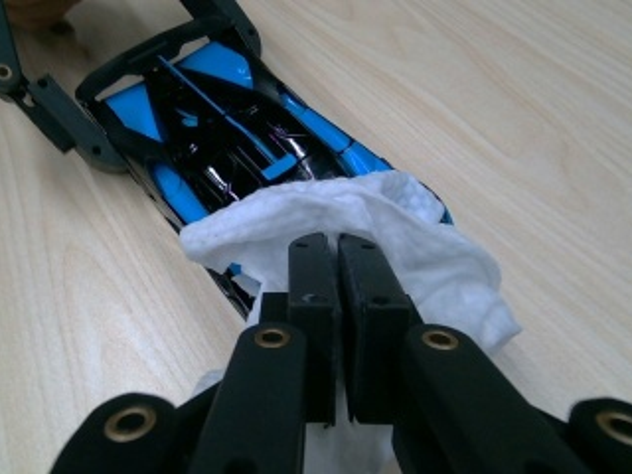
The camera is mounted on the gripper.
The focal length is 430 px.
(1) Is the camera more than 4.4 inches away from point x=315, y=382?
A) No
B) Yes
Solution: A) No
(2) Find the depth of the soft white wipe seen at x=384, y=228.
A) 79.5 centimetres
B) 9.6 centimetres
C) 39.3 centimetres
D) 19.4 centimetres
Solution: B) 9.6 centimetres
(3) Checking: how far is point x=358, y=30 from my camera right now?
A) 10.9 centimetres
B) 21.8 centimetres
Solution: B) 21.8 centimetres
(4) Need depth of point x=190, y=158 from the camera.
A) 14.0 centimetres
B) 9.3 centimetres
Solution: A) 14.0 centimetres
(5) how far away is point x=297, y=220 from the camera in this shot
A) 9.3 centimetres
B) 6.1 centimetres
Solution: A) 9.3 centimetres
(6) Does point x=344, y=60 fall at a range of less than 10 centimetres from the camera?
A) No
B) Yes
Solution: A) No
